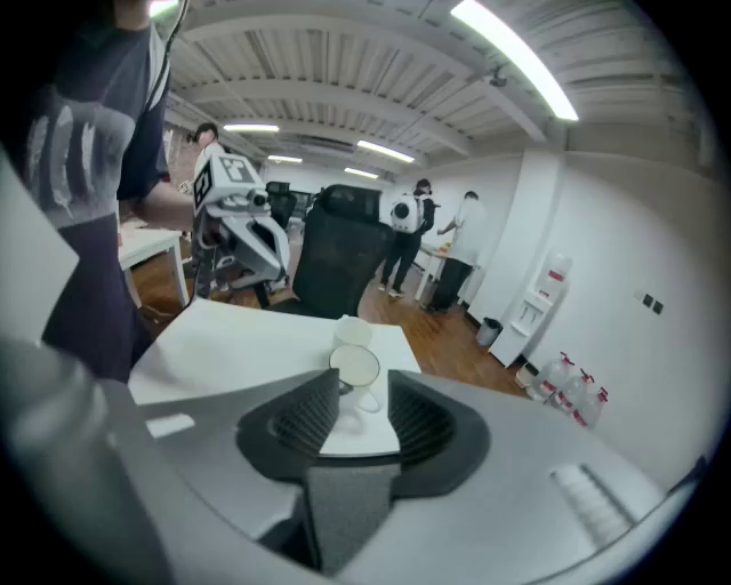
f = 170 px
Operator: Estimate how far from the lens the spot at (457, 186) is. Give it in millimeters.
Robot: 2723
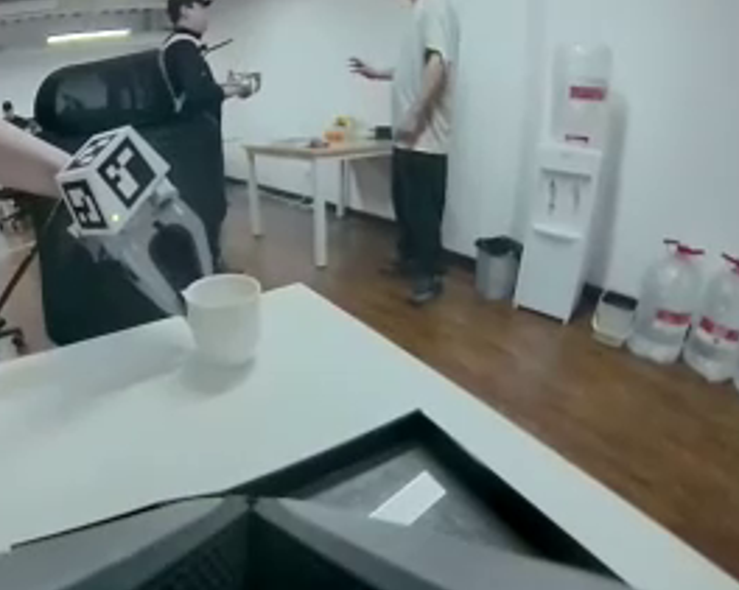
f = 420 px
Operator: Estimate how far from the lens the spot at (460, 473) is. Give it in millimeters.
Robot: 297
